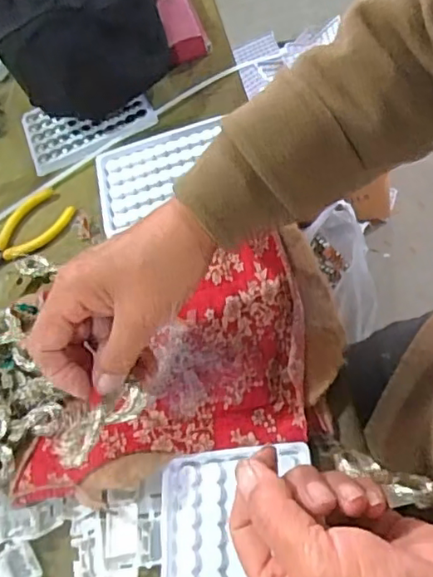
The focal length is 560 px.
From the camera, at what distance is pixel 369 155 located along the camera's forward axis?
328 millimetres

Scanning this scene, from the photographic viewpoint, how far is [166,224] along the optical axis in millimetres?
319

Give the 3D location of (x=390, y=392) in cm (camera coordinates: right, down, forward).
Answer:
(16.6, 9.6, 54.0)

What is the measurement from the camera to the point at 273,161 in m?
0.312

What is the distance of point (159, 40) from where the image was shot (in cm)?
53.8

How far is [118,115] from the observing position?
54.8cm

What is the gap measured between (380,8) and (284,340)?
227 mm

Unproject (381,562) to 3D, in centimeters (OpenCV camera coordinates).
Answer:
(6.6, 10.8, 23.6)

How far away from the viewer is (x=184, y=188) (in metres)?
0.323

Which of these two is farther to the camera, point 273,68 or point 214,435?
point 273,68

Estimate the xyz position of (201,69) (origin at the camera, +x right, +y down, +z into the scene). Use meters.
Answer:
(-0.016, -0.235, 0.573)

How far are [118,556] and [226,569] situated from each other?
0.218 feet

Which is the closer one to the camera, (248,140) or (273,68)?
(248,140)

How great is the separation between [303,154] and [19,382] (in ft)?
0.839

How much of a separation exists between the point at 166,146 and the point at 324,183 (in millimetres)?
216

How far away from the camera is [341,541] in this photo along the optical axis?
0.247 metres

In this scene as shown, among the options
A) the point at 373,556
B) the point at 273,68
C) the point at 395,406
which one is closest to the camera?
the point at 373,556

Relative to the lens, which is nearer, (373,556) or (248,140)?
(373,556)

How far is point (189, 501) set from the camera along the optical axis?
369 millimetres

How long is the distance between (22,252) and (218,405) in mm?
233

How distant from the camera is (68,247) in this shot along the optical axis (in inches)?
19.87

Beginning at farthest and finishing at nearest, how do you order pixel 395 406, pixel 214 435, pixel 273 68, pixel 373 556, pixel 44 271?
1. pixel 273 68
2. pixel 395 406
3. pixel 44 271
4. pixel 214 435
5. pixel 373 556

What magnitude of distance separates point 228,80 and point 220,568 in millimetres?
424
